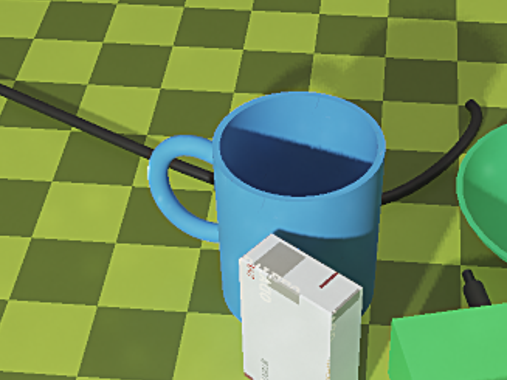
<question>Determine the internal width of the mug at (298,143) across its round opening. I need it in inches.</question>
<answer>3</answer>
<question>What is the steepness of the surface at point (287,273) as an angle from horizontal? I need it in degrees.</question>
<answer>0</answer>
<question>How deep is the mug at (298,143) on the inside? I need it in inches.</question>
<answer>3</answer>
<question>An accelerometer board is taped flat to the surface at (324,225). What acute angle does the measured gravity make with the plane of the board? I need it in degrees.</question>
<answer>1</answer>
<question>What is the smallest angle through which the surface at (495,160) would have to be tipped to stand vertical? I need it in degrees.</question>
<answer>42</answer>
